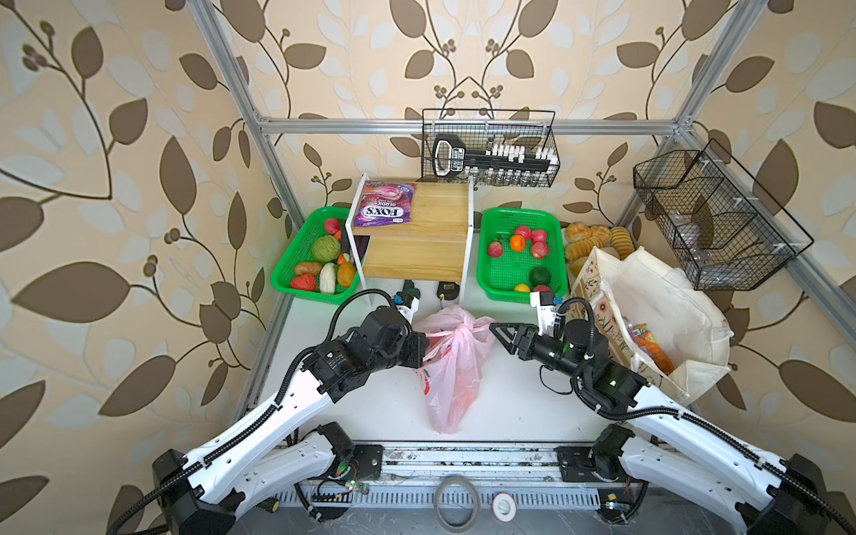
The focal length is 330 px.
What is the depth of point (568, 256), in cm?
111.5
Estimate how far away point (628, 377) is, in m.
0.561
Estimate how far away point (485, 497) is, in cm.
71.4
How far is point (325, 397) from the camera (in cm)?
47.7
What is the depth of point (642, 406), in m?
0.524
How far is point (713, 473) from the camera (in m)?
0.468
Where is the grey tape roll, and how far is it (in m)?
(463, 478), 0.745 m
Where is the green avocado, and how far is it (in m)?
(537, 276), 1.028 m
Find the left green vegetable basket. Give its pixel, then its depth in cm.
(319, 265), 106.7 cm
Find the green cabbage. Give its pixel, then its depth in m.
(326, 248), 1.058 m
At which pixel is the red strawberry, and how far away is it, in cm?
(302, 281), 99.7 cm
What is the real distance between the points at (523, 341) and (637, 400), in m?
0.205
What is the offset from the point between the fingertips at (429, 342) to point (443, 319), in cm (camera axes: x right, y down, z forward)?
3.2, -4.4, 4.2
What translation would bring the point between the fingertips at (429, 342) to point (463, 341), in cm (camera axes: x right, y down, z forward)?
7.5, -1.2, -4.2
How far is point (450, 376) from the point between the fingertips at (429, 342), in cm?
8.7
